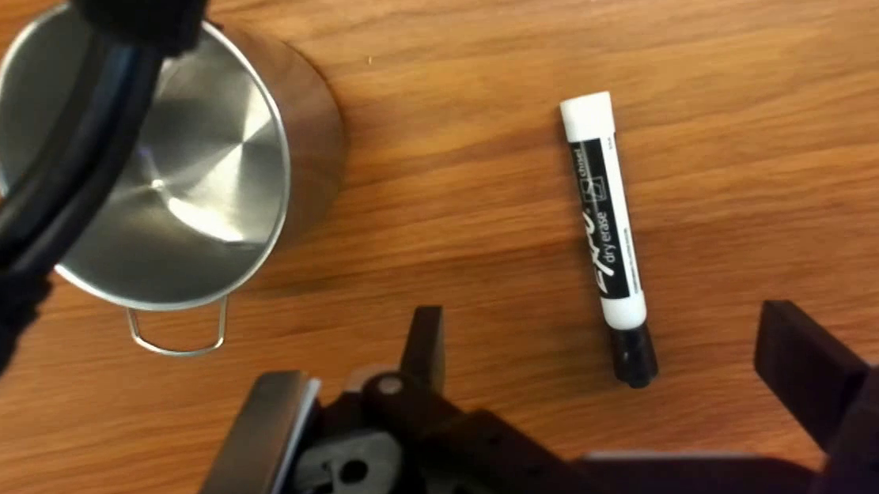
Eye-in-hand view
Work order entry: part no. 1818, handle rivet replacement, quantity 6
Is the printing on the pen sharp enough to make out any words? Yes, words such as "dry erase" can be read on its label.
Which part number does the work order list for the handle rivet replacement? The work order lists part number 1818.
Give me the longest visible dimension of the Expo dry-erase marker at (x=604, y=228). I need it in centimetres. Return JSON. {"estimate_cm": 12.1}
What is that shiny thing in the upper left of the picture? It is a stainless-steel pot with a wire loop handle.
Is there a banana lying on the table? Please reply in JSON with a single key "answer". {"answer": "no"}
